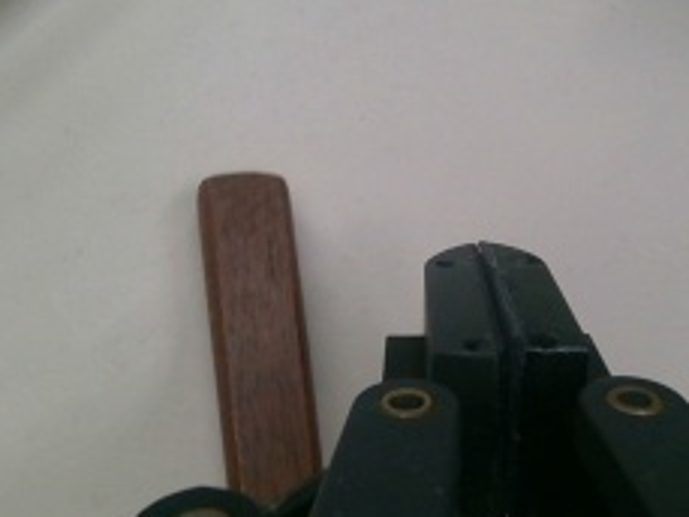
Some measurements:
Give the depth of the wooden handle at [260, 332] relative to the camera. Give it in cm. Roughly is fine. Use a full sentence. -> Relative to the camera, the wooden handle at [260, 332] sits at a depth of 11 cm.
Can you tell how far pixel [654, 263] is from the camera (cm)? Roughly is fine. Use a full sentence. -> In camera coordinates, pixel [654, 263] has a depth of 14 cm.
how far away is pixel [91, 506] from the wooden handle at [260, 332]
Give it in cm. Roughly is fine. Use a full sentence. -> The distance of the wooden handle at [260, 332] from pixel [91, 506] is about 4 cm.
